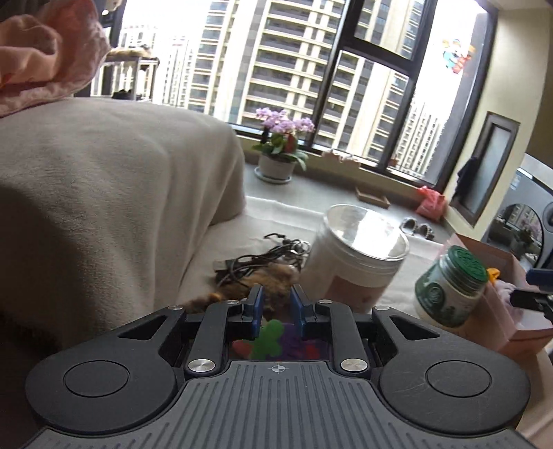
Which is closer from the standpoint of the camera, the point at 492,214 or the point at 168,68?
the point at 492,214

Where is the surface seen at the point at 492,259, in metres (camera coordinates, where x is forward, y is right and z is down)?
(0.358, 0.402, 0.060)

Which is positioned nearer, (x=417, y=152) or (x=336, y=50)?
(x=336, y=50)

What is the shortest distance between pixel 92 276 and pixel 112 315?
0.065 ft

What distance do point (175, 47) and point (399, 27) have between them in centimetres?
189.4

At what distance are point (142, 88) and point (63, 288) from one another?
232.2 centimetres

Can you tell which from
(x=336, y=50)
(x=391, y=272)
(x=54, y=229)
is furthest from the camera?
(x=336, y=50)

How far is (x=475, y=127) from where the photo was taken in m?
1.714

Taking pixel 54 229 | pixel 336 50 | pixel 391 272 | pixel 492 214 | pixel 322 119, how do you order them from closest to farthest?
pixel 54 229, pixel 391 272, pixel 492 214, pixel 336 50, pixel 322 119

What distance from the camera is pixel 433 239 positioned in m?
1.741

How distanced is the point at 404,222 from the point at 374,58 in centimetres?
133.2

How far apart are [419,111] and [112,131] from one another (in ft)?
7.875

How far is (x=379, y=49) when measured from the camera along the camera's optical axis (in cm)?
160.2

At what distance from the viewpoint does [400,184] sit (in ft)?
7.015

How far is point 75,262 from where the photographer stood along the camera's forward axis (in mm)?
85

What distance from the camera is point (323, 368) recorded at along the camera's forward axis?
6.1 centimetres

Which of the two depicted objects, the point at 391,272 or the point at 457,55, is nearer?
the point at 391,272

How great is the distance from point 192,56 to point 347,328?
7.726 ft

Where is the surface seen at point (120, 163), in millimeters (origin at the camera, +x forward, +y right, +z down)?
(126, -90, -37)

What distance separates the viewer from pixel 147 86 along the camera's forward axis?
1764 mm

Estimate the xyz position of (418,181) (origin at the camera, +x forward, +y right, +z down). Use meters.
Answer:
(2.174, 1.338, -0.444)

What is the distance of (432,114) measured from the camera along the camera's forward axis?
6.154ft

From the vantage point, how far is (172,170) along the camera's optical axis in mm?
167
